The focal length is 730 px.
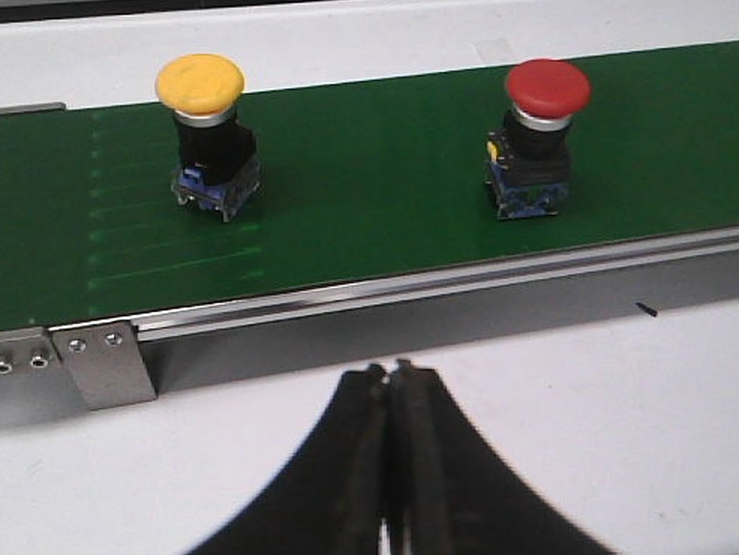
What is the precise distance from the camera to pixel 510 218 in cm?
37.4

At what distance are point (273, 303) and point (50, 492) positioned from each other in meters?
0.136

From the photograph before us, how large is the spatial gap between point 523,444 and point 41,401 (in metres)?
0.246

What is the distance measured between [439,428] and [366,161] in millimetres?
315

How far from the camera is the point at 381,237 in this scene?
36.6cm

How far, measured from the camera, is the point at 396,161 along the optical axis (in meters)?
0.400

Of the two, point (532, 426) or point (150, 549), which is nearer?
point (150, 549)

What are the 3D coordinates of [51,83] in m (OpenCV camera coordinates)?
(-0.229, -0.140, 0.535)

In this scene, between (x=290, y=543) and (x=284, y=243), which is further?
(x=284, y=243)

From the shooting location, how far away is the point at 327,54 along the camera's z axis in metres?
0.568

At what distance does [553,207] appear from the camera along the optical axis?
1.220 ft

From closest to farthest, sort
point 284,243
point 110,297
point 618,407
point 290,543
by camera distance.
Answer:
1. point 290,543
2. point 110,297
3. point 284,243
4. point 618,407

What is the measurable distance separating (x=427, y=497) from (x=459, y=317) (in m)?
0.345

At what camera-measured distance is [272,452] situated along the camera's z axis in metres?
0.370

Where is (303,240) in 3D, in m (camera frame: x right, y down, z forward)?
(-0.033, -0.018, 0.363)

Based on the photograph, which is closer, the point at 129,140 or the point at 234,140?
the point at 234,140

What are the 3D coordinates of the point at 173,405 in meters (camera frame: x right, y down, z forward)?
(-0.100, 0.065, 0.384)

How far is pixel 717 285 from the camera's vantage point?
44.0 cm

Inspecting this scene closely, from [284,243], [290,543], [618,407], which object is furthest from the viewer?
[618,407]

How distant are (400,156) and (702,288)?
199mm

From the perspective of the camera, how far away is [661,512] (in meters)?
0.357

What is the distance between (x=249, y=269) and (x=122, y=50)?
11.75 inches

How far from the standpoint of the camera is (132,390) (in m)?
0.372
